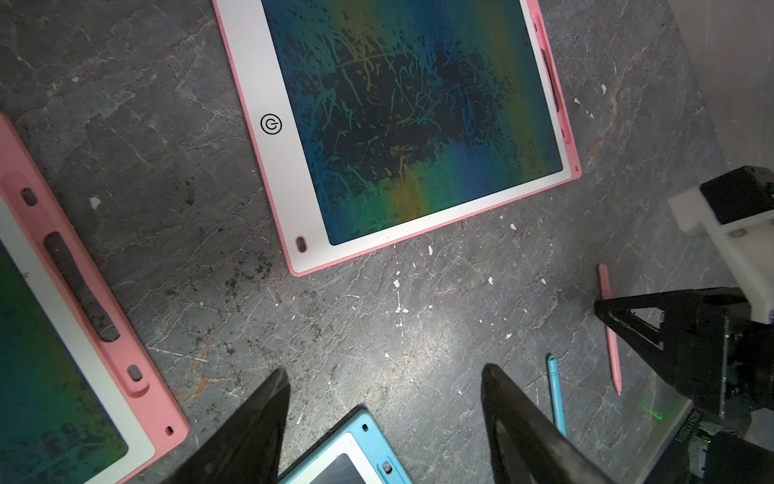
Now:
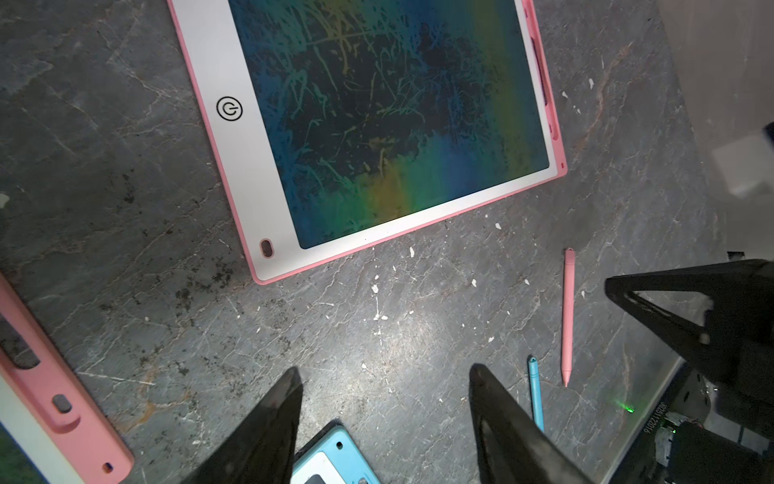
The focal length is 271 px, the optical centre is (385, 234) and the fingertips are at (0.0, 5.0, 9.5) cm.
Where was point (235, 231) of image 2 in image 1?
[275, 229]
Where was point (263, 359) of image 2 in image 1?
[297, 343]
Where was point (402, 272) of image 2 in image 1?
[422, 268]
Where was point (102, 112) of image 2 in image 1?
[171, 130]
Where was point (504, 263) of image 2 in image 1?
[520, 262]
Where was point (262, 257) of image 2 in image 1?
[297, 252]
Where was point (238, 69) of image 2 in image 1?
[278, 91]
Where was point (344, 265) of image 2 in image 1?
[368, 261]
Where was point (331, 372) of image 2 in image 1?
[357, 359]
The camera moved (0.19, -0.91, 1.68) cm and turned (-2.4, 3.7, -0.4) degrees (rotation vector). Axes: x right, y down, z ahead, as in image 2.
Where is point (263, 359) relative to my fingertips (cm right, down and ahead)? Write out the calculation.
In image 1: (297, 343)
Lens distortion: small
Without the rotation = (297, 343) rotated by (2.4, -3.7, 0.4) degrees = (278, 332)
Parallax in y = 332 - 359 = -27 px
Pixels from centre = 332 - 234 = 98 px
Depth = (focal length × move down - pixels from centre × move ahead) / parallax = (271 × (-0.91) - 98 × 1.68) / (-27) = (-246.61 - 164.64) / (-27) = -411.25 / (-27) = 15.2 cm
Right of the camera ≈ -6.9 cm
Down from the camera ≈ 6.6 cm
Offset = (right, down, depth) - fingertips = (-6.9, 6.6, 15.2) - (0.0, 5.0, 9.5) = (-6.9, 1.6, 5.7) cm
Would closing now pinch that exact spot? no
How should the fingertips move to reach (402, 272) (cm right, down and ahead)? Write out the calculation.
In image 1: (422, 268)
Lens distortion: small
Without the rotation = (422, 268) rotated by (2.4, -3.7, 0.4) degrees = (404, 257)
Parallax in y = 257 - 272 = -15 px
Pixels from centre = 257 - 234 = 23 px
Depth = (focal length × move down - pixels from centre × move ahead) / parallax = (271 × (-0.91) - 23 × 1.68) / (-15) = (-246.61 - 38.64) / (-15) = -285.25 / (-15) = 19.0 cm
Right of the camera ≈ 1.2 cm
Down from the camera ≈ 2.5 cm
Offset = (right, down, depth) - fingertips = (1.2, 2.5, 19.0) - (0.0, 5.0, 9.5) = (1.2, -2.5, 9.5) cm
Would closing now pinch that exact spot? no
